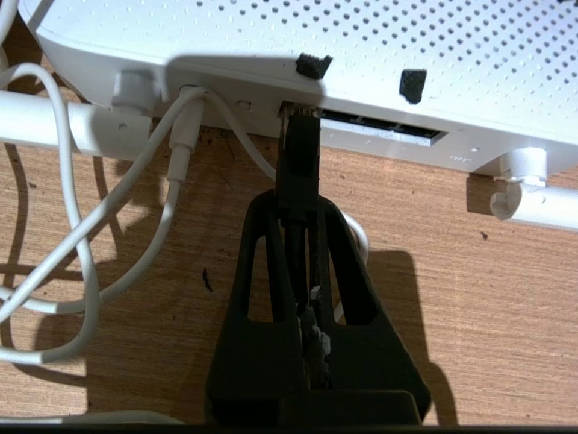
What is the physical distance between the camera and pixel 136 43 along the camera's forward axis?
0.112 meters

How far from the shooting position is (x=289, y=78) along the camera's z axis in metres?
0.118

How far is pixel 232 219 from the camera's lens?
0.458 feet

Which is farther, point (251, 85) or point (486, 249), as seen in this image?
point (486, 249)

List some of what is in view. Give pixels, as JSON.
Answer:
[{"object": "white cord", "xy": [177, 163]}]

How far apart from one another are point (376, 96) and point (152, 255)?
0.269 feet

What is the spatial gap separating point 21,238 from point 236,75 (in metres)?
0.089

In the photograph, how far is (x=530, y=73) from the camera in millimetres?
132

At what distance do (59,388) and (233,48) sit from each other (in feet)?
0.385

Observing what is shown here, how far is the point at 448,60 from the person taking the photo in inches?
5.03

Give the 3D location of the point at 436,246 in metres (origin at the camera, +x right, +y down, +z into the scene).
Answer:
(0.056, 0.012, 0.154)

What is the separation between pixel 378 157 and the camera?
15.9cm

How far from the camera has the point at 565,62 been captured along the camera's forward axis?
0.445ft

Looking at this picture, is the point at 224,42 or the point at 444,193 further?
the point at 444,193

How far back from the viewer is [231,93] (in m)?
0.124

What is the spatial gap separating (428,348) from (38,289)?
0.135 meters

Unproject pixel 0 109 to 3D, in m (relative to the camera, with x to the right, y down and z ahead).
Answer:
(-0.085, -0.032, 0.108)
